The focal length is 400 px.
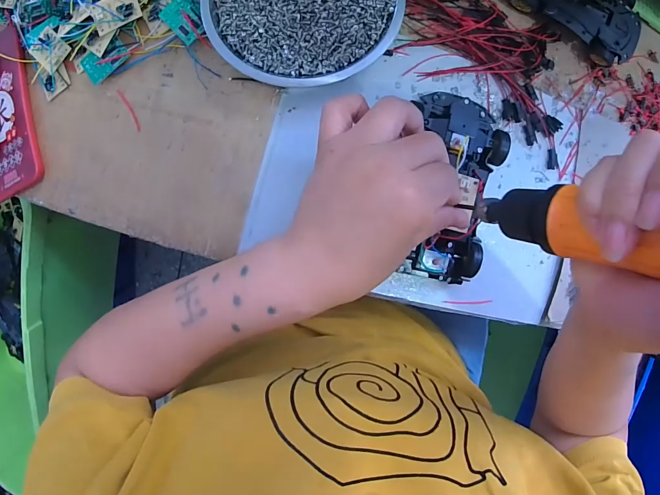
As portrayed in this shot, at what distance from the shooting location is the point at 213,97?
11.31 inches

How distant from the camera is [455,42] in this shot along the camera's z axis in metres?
0.281

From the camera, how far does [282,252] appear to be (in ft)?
0.720

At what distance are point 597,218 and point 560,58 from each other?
277 mm

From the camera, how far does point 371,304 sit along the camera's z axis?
0.396 m

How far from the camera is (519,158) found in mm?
309

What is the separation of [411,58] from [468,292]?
20.5 centimetres

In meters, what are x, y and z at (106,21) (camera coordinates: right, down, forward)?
(-0.185, -0.175, 0.241)

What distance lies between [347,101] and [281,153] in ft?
0.306

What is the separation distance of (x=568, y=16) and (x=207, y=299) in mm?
371

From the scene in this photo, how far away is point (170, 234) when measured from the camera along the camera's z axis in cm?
30.4

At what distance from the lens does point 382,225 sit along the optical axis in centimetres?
19.1

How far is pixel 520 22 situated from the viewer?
0.935 feet

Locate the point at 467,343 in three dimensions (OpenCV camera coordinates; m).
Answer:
(0.164, 0.119, 0.448)

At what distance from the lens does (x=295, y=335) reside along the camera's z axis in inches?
13.73

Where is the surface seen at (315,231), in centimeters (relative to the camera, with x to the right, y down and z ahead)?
(-0.8, -0.8, 21.3)

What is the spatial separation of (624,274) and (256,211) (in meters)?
0.254

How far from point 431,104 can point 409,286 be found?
0.149 metres
